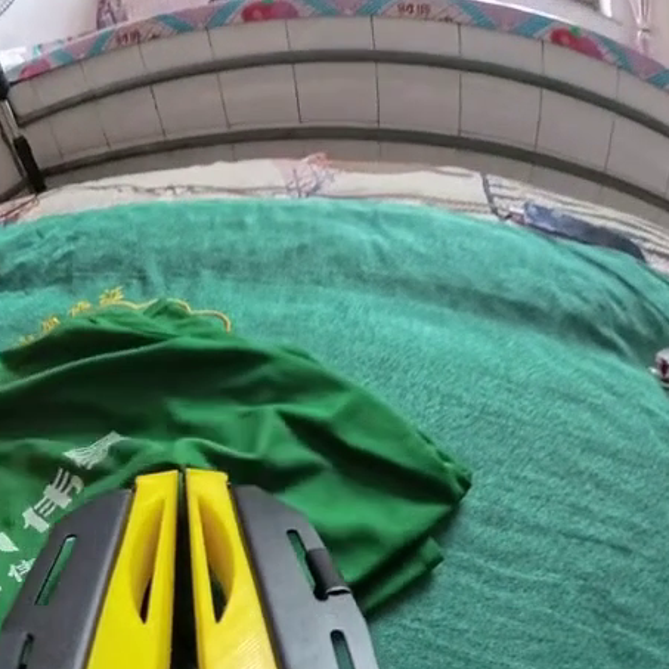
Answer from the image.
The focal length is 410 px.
Q: Does the gap between the lens and the spot at pixel <108, 148> exceed 100 cm?
A: Yes
Q: What distance separates the spot at pixel <474, 461> from the camera?
A: ~28.5 cm
Q: How much farther from the camera is the spot at pixel <89, 145> than the spot at pixel <186, 315>?
A: ~104.8 cm
Q: Quick check: how far is the spot at pixel <408, 474> from the spot at pixel <186, 315>?
A: ~26.7 cm
